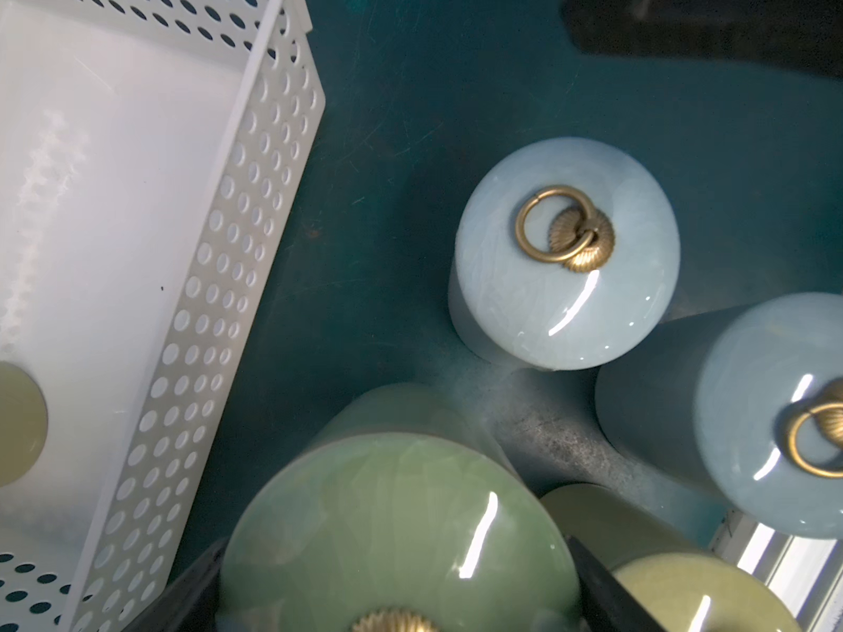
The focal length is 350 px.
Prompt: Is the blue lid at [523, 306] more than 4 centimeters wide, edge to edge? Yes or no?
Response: Yes.

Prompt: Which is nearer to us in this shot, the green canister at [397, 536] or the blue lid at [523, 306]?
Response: green canister

